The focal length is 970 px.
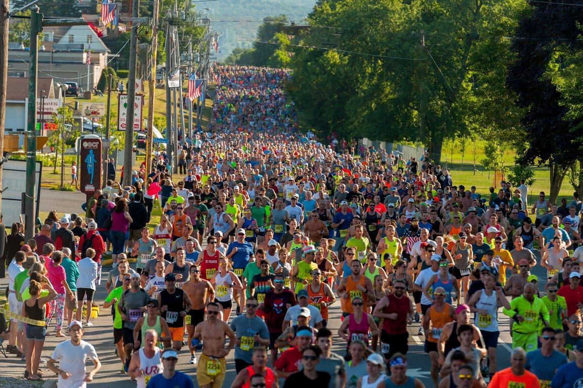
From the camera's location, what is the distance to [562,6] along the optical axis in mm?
34188

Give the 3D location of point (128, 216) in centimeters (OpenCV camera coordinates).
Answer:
(-366, 50, 2189)

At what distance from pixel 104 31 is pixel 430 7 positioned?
3548 cm

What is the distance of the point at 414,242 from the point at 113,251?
694cm

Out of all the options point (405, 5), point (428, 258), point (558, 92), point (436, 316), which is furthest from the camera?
point (405, 5)

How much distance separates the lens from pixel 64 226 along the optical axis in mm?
19672

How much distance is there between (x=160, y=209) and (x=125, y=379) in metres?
18.1

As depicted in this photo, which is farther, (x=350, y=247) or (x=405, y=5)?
(x=405, y=5)

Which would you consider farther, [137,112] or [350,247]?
[137,112]

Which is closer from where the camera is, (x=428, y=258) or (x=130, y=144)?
(x=428, y=258)

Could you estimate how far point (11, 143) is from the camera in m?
18.8

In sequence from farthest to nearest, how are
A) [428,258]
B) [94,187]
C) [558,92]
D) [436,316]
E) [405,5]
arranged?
[405,5] → [558,92] → [94,187] → [428,258] → [436,316]

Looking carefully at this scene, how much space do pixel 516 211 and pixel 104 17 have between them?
15672mm

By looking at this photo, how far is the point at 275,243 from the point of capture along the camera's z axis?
1708cm

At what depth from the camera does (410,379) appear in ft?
30.0

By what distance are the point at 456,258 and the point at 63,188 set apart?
1042 inches

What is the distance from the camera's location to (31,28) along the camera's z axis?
17406 mm

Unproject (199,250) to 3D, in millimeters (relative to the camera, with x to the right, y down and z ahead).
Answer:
(-1670, 1032, 17719)

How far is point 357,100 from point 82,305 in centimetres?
5465

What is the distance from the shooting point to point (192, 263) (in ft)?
50.3

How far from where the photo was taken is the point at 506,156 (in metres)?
70.6

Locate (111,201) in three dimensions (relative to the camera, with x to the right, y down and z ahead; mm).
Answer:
(-4326, 181, 23422)

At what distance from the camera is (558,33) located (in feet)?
112
